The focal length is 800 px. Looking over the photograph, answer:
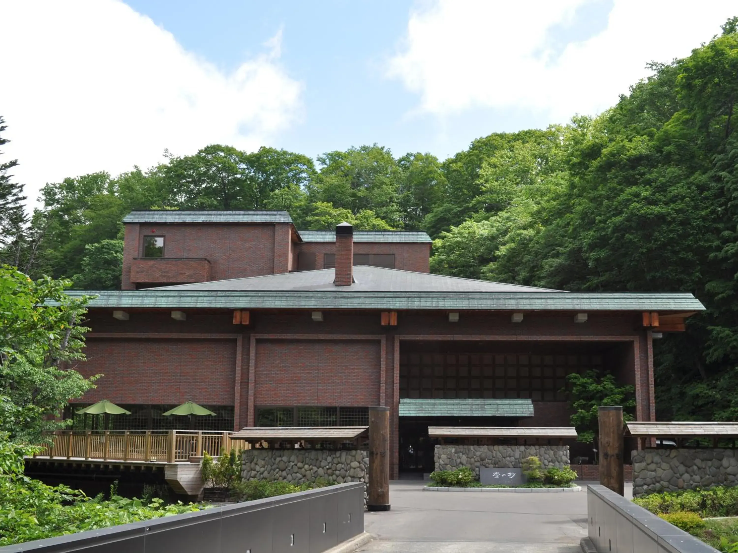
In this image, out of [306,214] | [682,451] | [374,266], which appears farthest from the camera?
[306,214]

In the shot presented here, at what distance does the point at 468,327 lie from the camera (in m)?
32.1

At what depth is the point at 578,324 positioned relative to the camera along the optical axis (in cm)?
3188

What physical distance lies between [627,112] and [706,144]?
1331cm

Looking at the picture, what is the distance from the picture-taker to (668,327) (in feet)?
106

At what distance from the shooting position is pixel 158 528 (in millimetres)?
6191

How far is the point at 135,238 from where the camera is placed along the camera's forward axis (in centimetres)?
4538

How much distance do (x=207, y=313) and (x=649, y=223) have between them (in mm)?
23959

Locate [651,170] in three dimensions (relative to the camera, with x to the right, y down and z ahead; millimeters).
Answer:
(15878, -5943, 44812)

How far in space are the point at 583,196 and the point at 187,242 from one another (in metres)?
26.5

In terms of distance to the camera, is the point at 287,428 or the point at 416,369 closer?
the point at 287,428

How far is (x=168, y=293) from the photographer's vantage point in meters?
31.4

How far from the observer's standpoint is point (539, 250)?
54.7 meters

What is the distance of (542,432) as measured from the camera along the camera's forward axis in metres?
25.2

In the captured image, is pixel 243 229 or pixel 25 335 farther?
pixel 243 229

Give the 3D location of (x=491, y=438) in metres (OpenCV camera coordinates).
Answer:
(4.05, 5.36, 26.34)

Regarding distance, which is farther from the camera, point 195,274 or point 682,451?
point 195,274

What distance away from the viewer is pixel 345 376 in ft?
104

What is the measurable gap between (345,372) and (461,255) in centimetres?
3360

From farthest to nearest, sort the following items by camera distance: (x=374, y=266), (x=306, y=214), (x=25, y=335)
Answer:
1. (x=306, y=214)
2. (x=374, y=266)
3. (x=25, y=335)

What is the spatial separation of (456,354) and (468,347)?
98 cm

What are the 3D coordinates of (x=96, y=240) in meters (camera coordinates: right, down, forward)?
(-26.35, -3.46, 77.06)

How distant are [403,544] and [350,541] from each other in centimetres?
118
